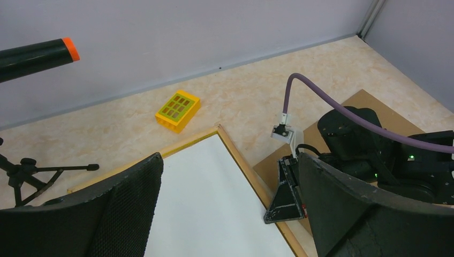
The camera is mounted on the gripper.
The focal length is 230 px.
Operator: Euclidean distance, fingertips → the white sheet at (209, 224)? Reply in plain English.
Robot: Straight-line range from the fingertips to the white sheet at (209, 224): 0.327 meters.
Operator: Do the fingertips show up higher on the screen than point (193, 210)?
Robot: Yes.
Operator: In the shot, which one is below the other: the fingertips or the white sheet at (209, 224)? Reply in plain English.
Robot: The white sheet at (209, 224) appears below the fingertips in the shot.
